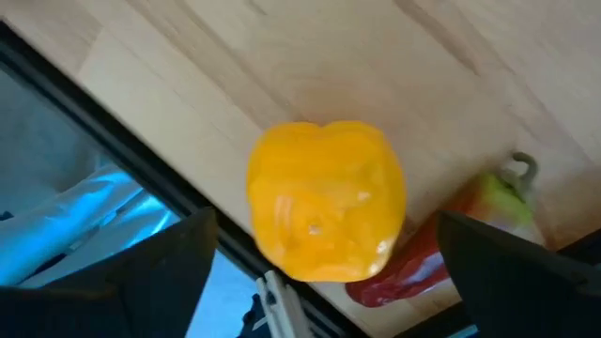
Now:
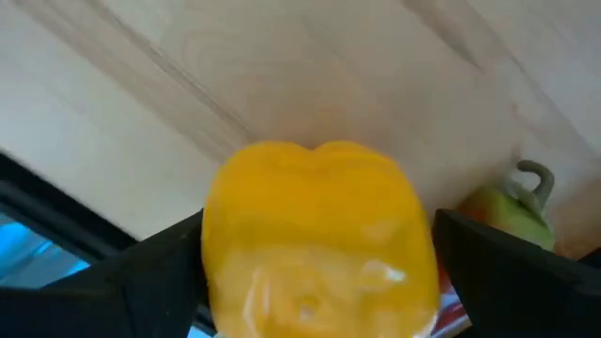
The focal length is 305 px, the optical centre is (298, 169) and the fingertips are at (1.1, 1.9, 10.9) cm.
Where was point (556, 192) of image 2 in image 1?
[544, 180]
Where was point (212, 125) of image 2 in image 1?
[271, 109]
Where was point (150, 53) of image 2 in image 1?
[232, 56]
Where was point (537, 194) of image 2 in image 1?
[523, 179]
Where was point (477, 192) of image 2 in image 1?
[475, 178]
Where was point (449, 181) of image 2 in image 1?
[452, 166]
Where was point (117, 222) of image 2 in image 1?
[199, 184]
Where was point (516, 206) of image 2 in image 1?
[503, 186]
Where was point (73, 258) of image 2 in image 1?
[169, 213]
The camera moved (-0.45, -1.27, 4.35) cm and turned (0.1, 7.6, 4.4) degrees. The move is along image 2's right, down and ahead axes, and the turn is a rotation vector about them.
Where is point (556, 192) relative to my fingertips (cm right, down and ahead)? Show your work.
Same point in image 1: (544, 180)
Lens distortion: small
With the camera's turn undone = (544, 180) rotated by (-0.1, -7.6, -4.4) degrees = (484, 164)
Shift in x = 484 - 556 = -72 px
Pixels from centre = 484 - 298 = 186 px
Depth = (focal length * move right - pixels from centre * move ahead) / shift = (305 * (-0.45) - 186 * 4.35) / (-72) = (-137.25 - 809.1) / (-72) = -946.35 / (-72) = 13.1 cm
Right of the camera: about 11.3 cm
Down from the camera: about 1.0 cm
From the fingertips = (right, down, depth) - fingertips = (11.3, 1.0, 13.1) - (1.1, 1.9, 10.9) = (10.2, -0.9, 2.2) cm
Between the fingers? no
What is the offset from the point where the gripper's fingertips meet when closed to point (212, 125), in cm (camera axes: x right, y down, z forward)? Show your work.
Same point in image 1: (271, 109)
Lens distortion: small
With the camera's turn undone = (271, 109) rotated by (-0.1, -7.6, -4.4) degrees = (225, 112)
Shift in x = 225 - 212 = 13 px
Pixels from centre = 225 - 298 = -73 px
Depth = (focal length * move right - pixels from centre * move ahead) / shift = (305 * (-0.45) - (-73) * 4.35) / 13 = (-137.25 - (-317.55)) / 13 = 180.3 / 13 = 13.9 cm
Right of the camera = (x - centre x) * depth / focal length = (212 - 298) * 13.9 / 305 = -3.9 cm
Down from the camera = (y - centre y) * depth / focal length = (125 - 169) * 13.9 / 305 = -2.0 cm
From the fingertips = (right, down, depth) - fingertips = (-3.9, -2.0, 13.9) - (1.1, 1.9, 10.9) = (-5.0, -3.9, 3.0) cm
Between the fingers? no
